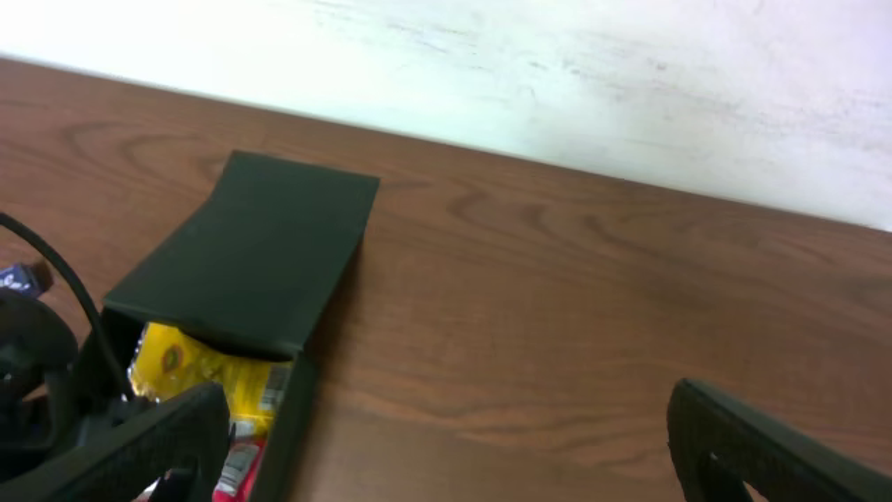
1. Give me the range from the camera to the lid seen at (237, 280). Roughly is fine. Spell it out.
Forty-six centimetres
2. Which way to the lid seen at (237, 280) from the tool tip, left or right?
Left
